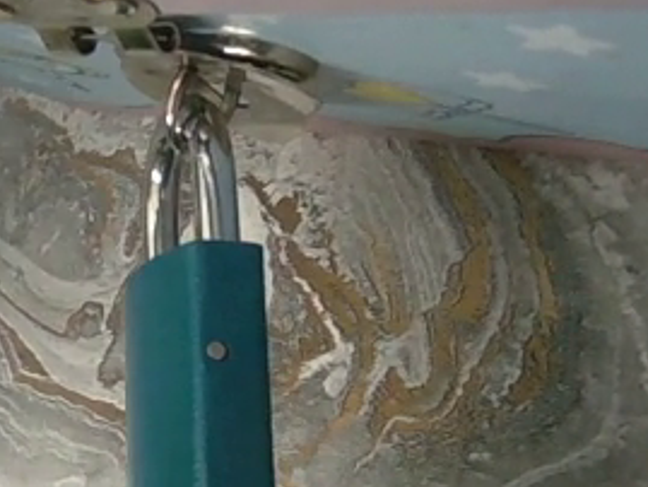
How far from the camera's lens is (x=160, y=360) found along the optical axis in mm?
83

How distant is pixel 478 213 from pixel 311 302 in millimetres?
27

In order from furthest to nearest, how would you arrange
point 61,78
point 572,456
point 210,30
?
point 61,78
point 572,456
point 210,30

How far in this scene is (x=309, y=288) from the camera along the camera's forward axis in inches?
5.34

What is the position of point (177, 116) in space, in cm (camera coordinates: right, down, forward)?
(-1.4, -1.2, 8.9)

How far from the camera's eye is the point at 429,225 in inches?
4.97

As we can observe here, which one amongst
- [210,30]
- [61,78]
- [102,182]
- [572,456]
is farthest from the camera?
[102,182]

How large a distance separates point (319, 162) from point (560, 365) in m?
0.046

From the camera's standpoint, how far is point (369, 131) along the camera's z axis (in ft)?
0.437

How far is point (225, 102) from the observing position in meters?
0.090

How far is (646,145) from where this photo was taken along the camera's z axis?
10.3cm

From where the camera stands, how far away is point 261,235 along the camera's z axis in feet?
0.467

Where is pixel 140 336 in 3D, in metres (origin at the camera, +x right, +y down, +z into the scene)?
(-0.017, 0.009, 0.086)

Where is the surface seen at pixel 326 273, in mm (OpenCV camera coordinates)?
(0, 4, 134)

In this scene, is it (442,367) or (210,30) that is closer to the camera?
(210,30)

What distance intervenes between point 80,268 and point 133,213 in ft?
0.052

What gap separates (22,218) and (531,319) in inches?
4.07

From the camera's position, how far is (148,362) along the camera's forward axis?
84mm

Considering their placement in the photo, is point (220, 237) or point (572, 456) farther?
point (572, 456)

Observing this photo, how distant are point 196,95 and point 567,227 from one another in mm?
50

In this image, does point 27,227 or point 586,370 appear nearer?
point 586,370

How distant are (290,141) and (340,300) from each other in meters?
0.026

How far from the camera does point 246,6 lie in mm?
70
